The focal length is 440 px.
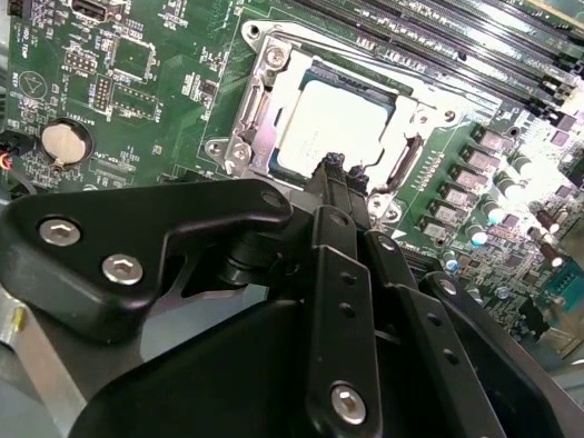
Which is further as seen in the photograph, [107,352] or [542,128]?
[542,128]

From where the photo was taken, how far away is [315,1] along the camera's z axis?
0.174 m

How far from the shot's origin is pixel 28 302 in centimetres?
7.1

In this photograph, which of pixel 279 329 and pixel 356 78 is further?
pixel 356 78

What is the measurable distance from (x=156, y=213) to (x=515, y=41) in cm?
16.7

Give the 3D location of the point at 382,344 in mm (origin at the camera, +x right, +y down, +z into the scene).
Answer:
(18, 25, 90)

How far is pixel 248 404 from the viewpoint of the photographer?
65 mm

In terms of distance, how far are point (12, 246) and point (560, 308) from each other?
10.40 inches

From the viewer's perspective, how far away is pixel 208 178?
0.219 m

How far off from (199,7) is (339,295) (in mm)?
146

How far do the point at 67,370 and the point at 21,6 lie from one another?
0.175 m

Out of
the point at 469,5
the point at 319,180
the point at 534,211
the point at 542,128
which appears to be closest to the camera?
the point at 319,180

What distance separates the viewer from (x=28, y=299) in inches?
2.77

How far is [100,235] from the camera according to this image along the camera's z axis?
0.076 meters

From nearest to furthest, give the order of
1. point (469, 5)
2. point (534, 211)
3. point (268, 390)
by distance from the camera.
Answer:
point (268, 390) → point (469, 5) → point (534, 211)

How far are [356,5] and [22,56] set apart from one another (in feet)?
0.475

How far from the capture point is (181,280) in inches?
3.81

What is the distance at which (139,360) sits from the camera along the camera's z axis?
0.236ft

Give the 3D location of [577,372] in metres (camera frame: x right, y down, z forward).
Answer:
(0.140, 0.075, 0.211)

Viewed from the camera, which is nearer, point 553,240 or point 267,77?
point 267,77

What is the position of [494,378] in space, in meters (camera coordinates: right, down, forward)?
(0.045, 0.036, 0.097)

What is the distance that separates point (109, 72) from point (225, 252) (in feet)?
0.427

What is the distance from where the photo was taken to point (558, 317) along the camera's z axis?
0.240m
